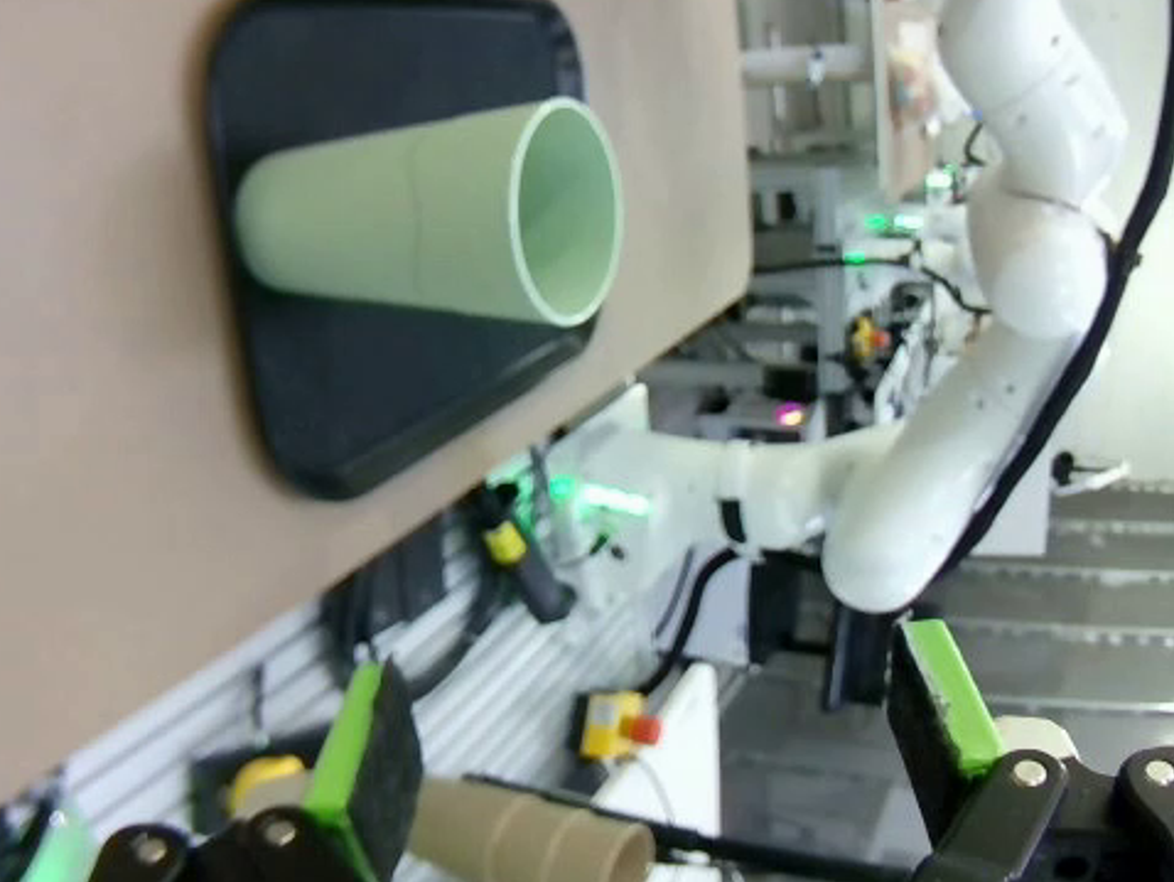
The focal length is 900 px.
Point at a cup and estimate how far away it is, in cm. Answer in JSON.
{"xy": [482, 212], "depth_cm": 30.8}
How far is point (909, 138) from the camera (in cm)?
211.6
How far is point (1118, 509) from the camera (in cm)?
451.4
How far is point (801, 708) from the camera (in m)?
3.924
